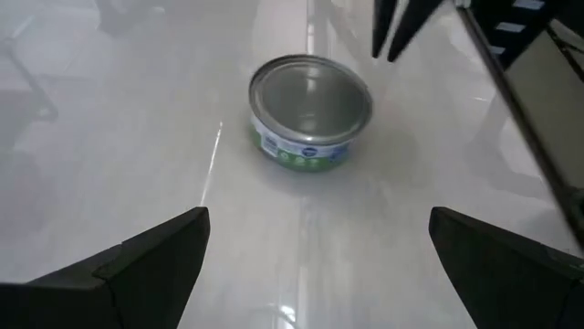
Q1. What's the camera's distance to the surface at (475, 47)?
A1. 33.6 cm

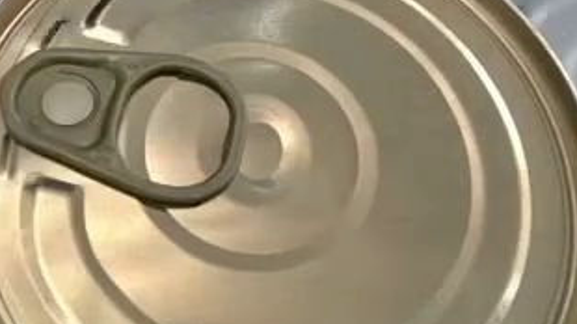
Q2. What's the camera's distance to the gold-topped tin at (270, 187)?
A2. 8.7 cm

